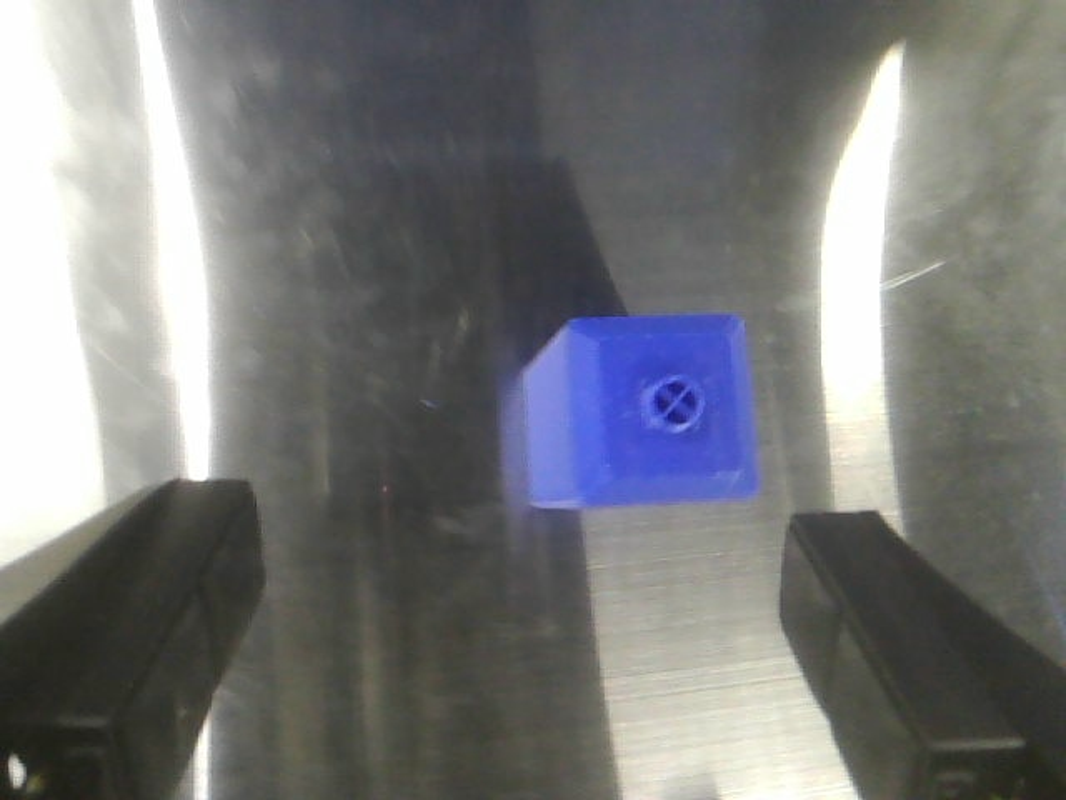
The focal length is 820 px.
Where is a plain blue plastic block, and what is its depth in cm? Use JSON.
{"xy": [638, 400], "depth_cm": 19.3}
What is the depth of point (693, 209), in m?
0.293
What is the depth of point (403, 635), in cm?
24.5
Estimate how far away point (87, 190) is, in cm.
26.1
